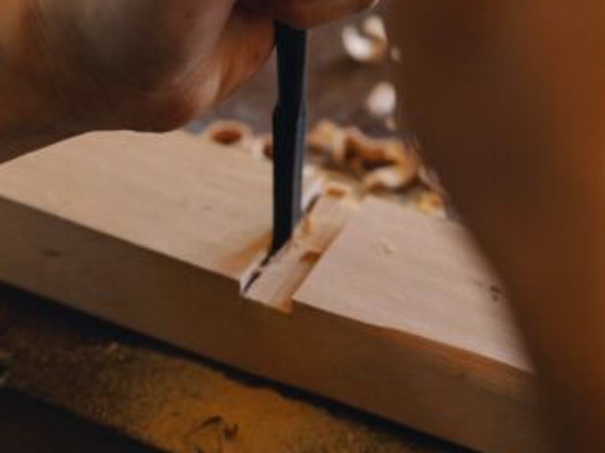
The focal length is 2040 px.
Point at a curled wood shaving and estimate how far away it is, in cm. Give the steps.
Position in the image: (374, 149)
Edge pixels: (345, 142), (409, 154)
Size in the image = √((409 - 345)² + (154 - 142)²) = 65 px
Physical size ≈ 2.9 cm
Distance from the camera = focal length · physical size / size in the image = 2040 · 2.9 / 65 = 91.0 cm
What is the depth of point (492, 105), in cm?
57.4
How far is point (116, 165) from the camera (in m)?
0.835
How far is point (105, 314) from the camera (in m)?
0.816
